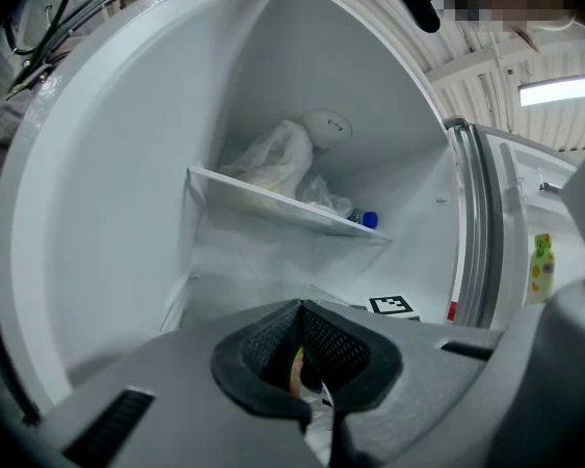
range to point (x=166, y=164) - 99 millimeters.
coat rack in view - 0.
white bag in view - 1.
